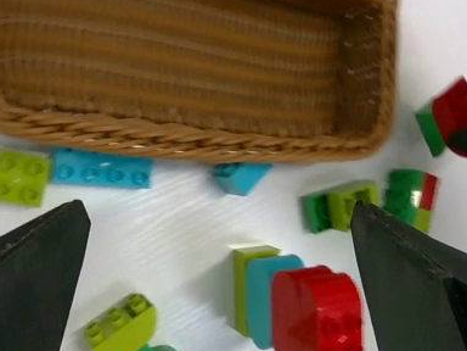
the red lego seen at (316,304) horizontal side vs hand: right
the light blue brick seen at (260,271) left-right relation to gripper: right
distance from camera to the light blue brick seen at (260,271): 33 centimeters
